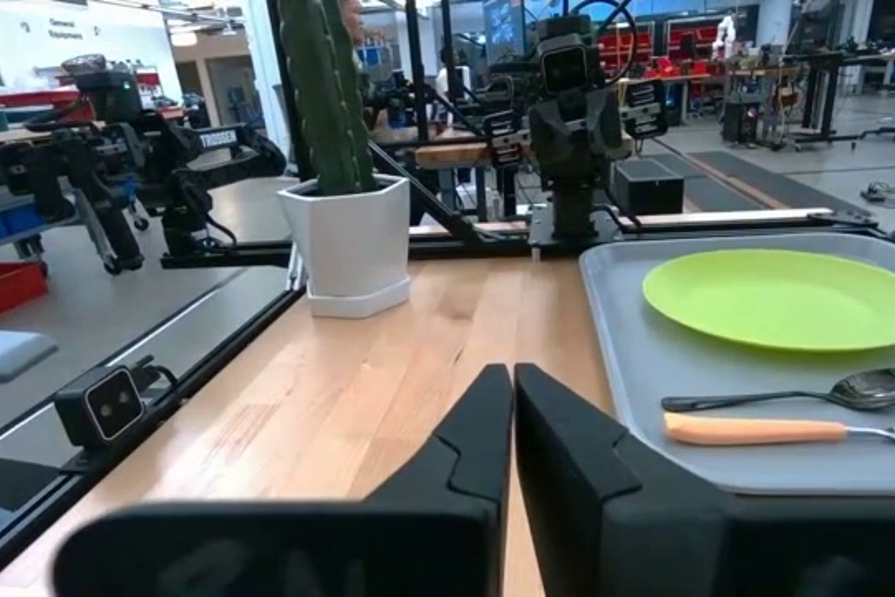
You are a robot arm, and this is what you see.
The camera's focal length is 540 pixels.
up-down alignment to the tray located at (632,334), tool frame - 14.8 centimeters down
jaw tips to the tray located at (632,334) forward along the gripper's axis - 36.0 centimeters
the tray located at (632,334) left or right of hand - right
